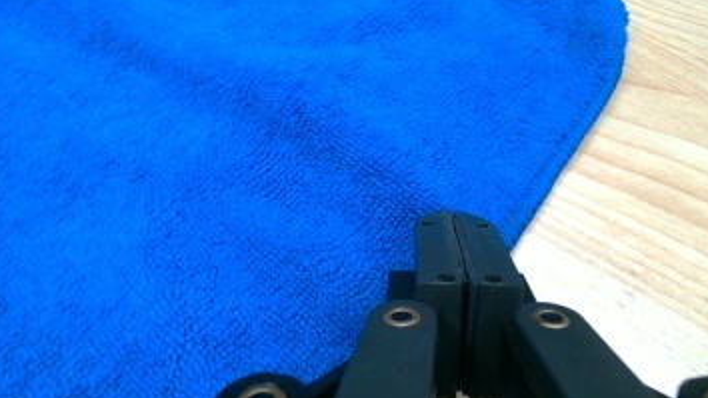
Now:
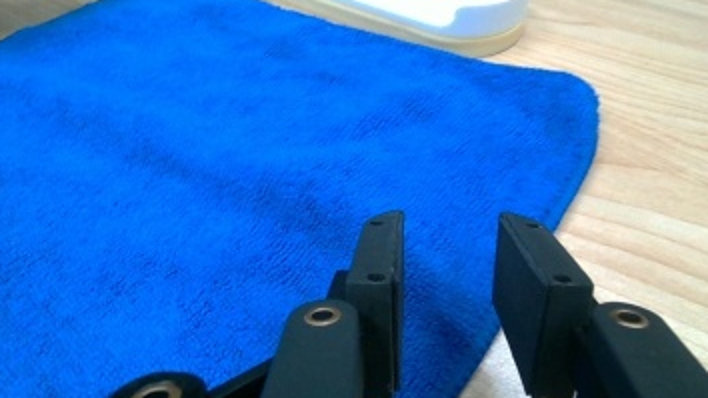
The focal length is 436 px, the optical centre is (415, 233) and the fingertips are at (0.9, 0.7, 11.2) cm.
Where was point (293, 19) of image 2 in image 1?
out of view
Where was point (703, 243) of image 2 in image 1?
out of view
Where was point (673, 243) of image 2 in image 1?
[699, 172]
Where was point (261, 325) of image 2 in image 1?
[239, 240]
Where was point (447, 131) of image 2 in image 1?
[456, 41]
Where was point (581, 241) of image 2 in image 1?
[602, 164]
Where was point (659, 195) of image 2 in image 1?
[686, 121]
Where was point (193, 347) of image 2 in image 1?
[162, 257]
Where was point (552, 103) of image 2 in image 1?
[576, 18]
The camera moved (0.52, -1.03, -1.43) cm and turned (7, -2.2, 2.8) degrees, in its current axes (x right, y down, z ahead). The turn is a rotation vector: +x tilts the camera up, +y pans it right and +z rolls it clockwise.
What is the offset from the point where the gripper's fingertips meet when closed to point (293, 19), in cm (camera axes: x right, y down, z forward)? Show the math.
Same point in image 1: out of view, so can't triangulate
Estimated depth: about 23.9 cm
Right of the camera: about -6.8 cm
Down from the camera: about -11.9 cm
Offset = (right, down, depth) - fingertips = (-6.8, -11.9, 23.9) - (0.9, 0.7, 11.2) = (-7.7, -12.6, 12.7) cm
Between the fingers? no
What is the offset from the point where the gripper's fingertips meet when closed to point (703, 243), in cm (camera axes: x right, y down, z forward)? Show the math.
Same point in image 1: out of view, so can't triangulate
Estimated depth: about 14.7 cm
Right of the camera = (x - centre x) * depth / focal length = (703 - 415) * 14.7 / 436 = 9.7 cm
Down from the camera = (y - centre y) * depth / focal length = (243 - 233) * 14.7 / 436 = 0.3 cm
Offset = (right, down, depth) - fingertips = (9.7, 0.3, 14.7) - (0.9, 0.7, 11.2) = (8.8, -0.4, 3.5) cm
Between the fingers? no
